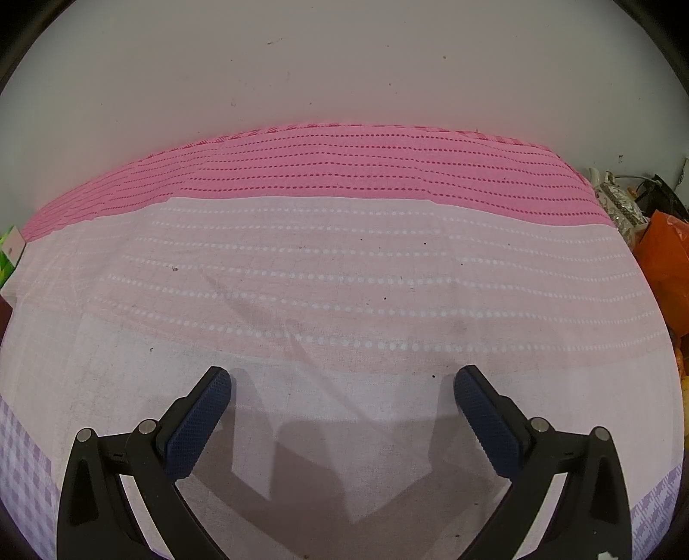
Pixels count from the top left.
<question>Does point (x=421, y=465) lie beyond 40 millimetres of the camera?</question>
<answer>yep</answer>
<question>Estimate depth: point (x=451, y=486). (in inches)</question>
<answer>approx. 3.2 inches</answer>
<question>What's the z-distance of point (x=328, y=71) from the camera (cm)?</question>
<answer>approx. 22.3 centimetres</answer>
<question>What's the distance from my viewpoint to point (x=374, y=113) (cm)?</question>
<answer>approx. 26.4 centimetres</answer>
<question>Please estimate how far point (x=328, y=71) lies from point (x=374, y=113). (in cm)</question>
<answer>approx. 7.7 centimetres</answer>
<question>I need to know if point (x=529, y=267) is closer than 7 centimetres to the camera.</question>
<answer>nope</answer>
